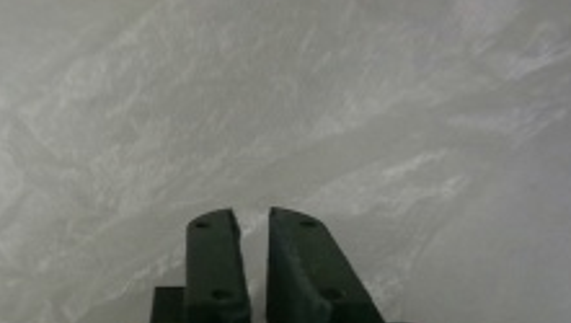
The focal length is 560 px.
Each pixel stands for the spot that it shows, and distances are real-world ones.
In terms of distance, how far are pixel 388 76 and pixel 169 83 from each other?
53 millimetres

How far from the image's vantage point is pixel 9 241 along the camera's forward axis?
0.125 metres

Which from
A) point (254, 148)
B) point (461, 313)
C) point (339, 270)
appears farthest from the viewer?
point (254, 148)

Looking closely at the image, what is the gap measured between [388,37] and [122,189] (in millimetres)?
73

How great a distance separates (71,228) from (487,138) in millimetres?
95

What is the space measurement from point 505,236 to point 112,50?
10.7 centimetres

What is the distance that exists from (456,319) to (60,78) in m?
0.114

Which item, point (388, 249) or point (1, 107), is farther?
point (1, 107)

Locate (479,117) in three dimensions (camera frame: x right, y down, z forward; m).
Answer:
(0.041, -0.009, 0.130)

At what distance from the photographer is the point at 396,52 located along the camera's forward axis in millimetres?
140

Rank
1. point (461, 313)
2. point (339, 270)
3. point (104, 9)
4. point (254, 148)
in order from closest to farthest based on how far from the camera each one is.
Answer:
1. point (339, 270)
2. point (461, 313)
3. point (254, 148)
4. point (104, 9)

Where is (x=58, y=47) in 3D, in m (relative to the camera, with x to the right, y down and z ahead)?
(-0.064, -0.032, 0.155)

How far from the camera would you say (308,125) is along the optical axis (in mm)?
133

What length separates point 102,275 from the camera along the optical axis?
120mm

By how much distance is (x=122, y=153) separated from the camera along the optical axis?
13.5cm

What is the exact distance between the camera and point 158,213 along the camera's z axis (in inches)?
5.00

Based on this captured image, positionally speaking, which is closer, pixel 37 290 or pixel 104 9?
pixel 37 290

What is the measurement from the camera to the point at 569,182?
0.399ft

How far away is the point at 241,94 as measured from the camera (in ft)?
0.457

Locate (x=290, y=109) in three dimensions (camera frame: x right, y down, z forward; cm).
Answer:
(0.1, -1.2, 13.6)

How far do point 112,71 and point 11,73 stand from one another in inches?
1.26

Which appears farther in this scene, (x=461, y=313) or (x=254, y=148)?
(x=254, y=148)

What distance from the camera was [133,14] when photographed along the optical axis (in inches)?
6.18
